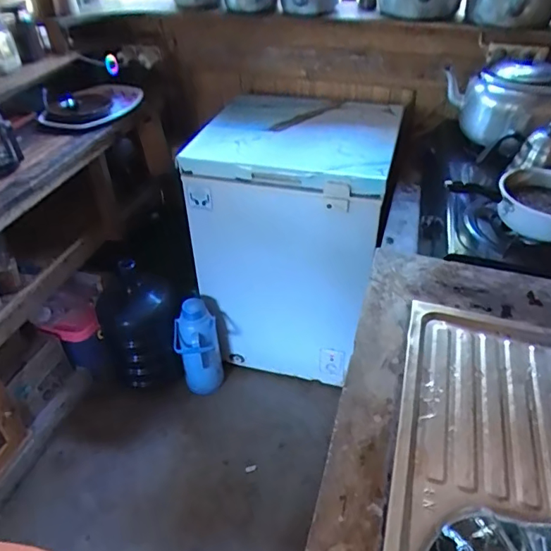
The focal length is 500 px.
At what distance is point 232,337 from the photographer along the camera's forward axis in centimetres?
185.4

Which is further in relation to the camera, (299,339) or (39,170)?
(299,339)

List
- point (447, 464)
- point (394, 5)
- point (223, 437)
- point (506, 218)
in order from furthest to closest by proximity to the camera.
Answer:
1. point (223, 437)
2. point (394, 5)
3. point (506, 218)
4. point (447, 464)

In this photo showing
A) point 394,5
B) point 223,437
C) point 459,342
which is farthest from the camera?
point 223,437

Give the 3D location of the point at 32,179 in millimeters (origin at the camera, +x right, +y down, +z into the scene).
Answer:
(-651, -257, 1331)

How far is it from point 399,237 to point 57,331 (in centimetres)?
118.8

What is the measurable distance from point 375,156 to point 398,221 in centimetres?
20.0

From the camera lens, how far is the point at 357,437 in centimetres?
66.2

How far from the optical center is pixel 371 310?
0.86m

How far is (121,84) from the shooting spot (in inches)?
75.49

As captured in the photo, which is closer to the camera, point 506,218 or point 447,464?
point 447,464

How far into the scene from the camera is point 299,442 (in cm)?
162.8

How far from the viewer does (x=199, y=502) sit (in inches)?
58.71

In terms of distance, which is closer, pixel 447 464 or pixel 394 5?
pixel 447 464

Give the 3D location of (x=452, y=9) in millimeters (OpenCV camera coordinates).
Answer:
(524, -789, 1477)

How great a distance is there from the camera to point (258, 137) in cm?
147.8

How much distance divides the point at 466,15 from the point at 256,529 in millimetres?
1601

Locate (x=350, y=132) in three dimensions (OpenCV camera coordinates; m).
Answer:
(0.224, -0.427, 1.488)

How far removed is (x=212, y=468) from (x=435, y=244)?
98.4cm

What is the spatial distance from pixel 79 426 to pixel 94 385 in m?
0.14

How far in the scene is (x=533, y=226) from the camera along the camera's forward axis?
101.3 cm

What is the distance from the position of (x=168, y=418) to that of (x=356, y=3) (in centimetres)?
151.3

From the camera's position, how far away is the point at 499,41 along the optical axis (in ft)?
4.80
